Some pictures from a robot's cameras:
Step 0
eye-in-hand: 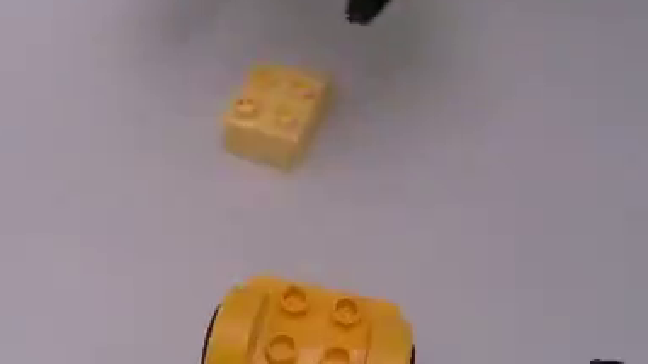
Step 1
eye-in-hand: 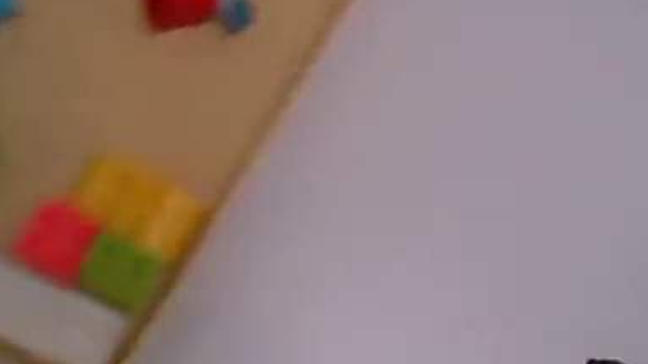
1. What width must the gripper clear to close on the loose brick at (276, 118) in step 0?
About 1.4 inches.
